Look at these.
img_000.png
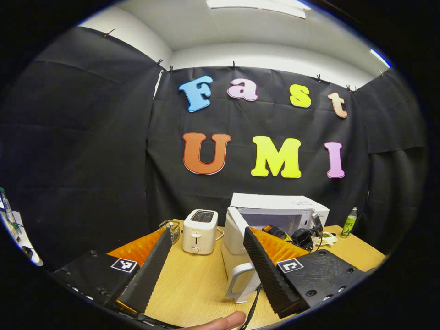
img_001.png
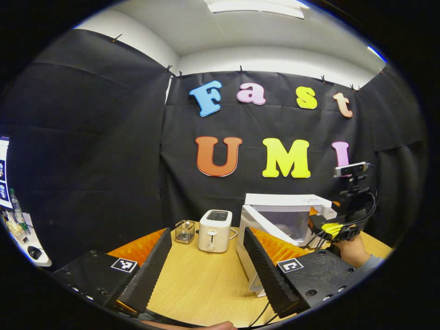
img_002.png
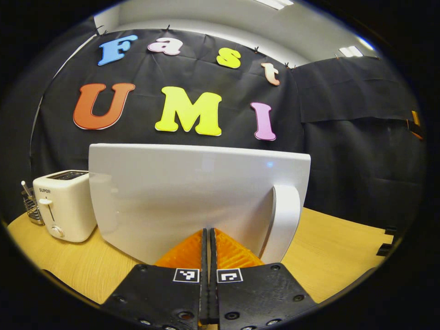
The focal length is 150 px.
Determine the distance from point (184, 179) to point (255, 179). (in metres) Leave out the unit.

0.075

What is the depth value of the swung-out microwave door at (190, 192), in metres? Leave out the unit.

0.151

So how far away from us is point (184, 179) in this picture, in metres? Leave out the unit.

0.151

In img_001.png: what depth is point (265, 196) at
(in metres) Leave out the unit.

0.678

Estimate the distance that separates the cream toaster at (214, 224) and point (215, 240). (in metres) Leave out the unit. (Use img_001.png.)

0.073

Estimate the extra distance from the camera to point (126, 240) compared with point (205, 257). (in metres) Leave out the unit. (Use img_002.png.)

0.087

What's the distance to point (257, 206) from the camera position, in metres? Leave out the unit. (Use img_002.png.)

0.148

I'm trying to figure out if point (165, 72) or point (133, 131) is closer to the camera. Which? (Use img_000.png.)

point (133, 131)

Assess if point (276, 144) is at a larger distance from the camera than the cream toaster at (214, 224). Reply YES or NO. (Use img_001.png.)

YES

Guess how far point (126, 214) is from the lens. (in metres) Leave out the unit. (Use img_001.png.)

0.723

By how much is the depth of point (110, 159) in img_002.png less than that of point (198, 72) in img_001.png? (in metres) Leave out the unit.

0.960

